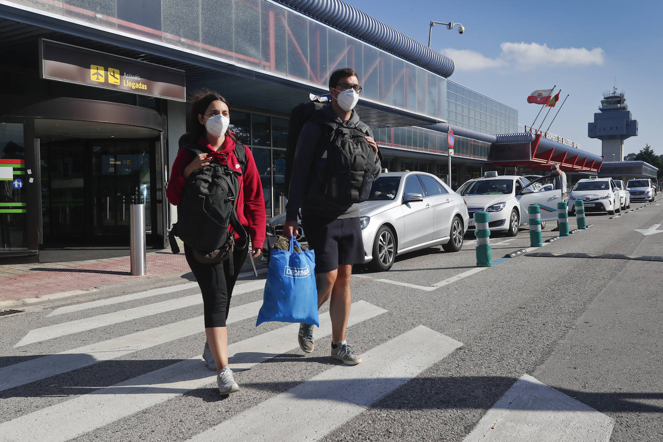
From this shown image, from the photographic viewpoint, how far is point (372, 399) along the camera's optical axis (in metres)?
3.19

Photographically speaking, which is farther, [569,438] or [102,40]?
[102,40]

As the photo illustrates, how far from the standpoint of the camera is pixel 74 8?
8625mm

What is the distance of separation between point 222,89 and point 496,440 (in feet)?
41.2

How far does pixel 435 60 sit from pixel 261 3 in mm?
15938

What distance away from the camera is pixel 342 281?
376 cm

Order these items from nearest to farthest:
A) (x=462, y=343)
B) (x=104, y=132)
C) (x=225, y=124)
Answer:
(x=225, y=124), (x=462, y=343), (x=104, y=132)

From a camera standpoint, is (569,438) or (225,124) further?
(225,124)

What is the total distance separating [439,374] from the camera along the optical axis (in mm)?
3607

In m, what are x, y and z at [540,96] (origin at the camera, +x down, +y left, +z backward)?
(-11.94, -20.11, -50.22)

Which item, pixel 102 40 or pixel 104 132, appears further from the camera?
pixel 104 132

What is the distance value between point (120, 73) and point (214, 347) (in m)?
8.50

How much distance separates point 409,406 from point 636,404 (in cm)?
134

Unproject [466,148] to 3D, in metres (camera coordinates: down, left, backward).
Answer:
(-5.14, -9.61, -37.22)

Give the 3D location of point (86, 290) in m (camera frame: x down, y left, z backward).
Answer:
(0.97, 3.43, -7.31)

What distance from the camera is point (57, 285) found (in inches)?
298

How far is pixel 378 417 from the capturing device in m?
2.94

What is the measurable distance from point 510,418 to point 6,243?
383 inches

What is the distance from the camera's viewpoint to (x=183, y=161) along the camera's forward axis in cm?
323

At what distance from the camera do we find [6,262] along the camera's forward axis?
9.69 m

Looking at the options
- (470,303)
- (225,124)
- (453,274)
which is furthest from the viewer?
(453,274)

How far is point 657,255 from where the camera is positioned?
30.7 ft

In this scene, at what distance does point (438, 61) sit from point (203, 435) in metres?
26.5
